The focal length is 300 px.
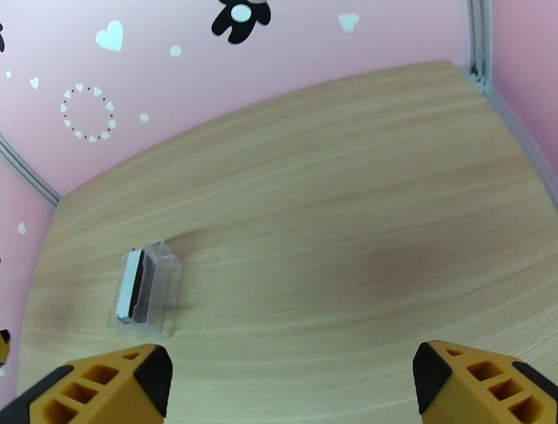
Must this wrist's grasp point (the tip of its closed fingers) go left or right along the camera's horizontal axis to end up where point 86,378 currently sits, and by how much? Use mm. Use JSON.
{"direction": "left", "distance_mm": 62}

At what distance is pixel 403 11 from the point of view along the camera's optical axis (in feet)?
1.198

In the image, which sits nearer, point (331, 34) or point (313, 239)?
point (313, 239)

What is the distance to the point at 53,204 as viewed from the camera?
70.1cm

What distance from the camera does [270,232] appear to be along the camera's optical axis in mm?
347

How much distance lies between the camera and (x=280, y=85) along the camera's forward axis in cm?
49.8

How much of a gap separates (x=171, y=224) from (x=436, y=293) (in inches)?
14.43

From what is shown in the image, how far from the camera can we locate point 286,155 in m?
0.412

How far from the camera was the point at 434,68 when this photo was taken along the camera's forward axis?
0.420m

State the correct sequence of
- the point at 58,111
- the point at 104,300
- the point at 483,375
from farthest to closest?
1. the point at 58,111
2. the point at 104,300
3. the point at 483,375

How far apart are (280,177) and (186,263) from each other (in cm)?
17.0

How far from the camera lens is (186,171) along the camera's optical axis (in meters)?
0.481

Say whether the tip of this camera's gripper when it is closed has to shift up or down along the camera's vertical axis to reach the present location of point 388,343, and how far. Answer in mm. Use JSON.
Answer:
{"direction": "down", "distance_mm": 63}

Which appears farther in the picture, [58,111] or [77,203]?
[77,203]

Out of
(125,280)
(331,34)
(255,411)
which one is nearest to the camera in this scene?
(255,411)

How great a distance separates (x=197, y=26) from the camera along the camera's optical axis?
1.296ft

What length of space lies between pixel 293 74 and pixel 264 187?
23.6 centimetres

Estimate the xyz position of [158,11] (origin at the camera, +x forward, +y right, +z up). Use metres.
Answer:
(0.360, -0.225, 0.353)

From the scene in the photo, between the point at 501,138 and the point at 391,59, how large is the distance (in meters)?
0.248

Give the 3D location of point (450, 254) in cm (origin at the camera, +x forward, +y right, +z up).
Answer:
(25.7, 15.9, -3.6)

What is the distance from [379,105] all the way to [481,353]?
0.405 m

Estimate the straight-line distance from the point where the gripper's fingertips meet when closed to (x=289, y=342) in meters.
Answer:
0.191

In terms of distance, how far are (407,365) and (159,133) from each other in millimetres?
612

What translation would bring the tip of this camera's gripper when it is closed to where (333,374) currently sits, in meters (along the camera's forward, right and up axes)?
(0.146, 0.037, -0.092)

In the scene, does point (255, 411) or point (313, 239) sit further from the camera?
point (313, 239)

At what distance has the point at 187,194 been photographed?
443 millimetres

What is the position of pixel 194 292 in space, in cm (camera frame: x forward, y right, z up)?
(33.8, -11.7, -9.0)
